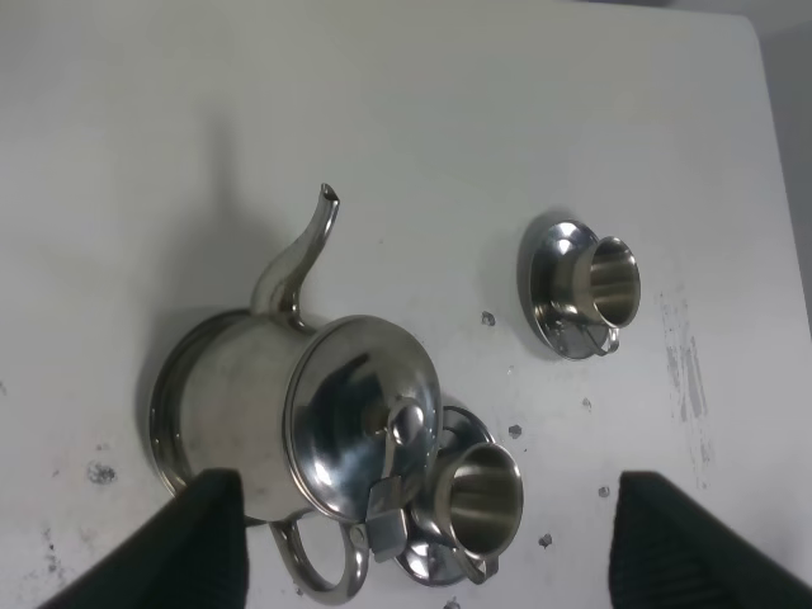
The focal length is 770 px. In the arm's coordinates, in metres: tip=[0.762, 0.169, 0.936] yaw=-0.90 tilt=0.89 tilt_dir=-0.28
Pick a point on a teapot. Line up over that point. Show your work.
Teapot: pixel (293, 418)
Going straight down, the gripper lands: left of the picture
Error right in the picture ~ 0.064 m
Error up in the picture ~ 0.003 m
Picture right, in the arm's axes = (cos(yaw), sin(yaw)) = (cos(-0.90), sin(-0.90)) = (0.622, -0.783)
Picture up, in the arm's axes = (-sin(yaw), cos(yaw)) = (0.783, 0.622)
Move = error right * picture right + error up * picture up = 0.064 * (0.622, -0.783) + 0.003 * (0.783, 0.622) = (0.042, -0.048) m
New position = tip + move = (0.762, 0.169) + (0.042, -0.048) = (0.804, 0.121) m
Distance to move = sqrt(0.042**2 + (-0.048)**2) = 0.064 m
Lined up before the move (within 0.02 m)? 0.064 >= 0.02, so no
